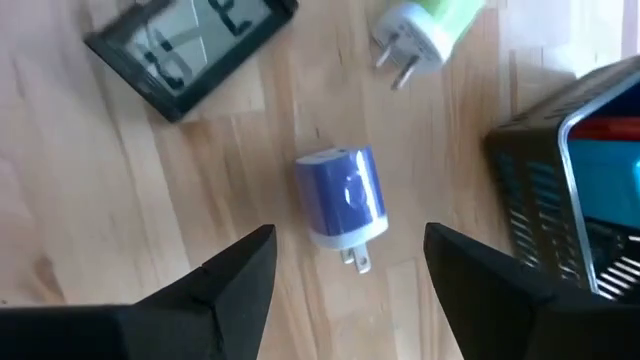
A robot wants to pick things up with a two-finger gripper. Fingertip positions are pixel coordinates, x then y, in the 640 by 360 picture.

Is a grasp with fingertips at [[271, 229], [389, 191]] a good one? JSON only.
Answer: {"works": true}

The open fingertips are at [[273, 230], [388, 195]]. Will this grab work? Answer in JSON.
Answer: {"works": true}

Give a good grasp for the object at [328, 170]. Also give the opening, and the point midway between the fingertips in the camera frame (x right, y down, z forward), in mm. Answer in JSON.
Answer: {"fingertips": [[271, 209], [381, 171]], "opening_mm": 52, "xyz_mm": [1, 4, 140]}

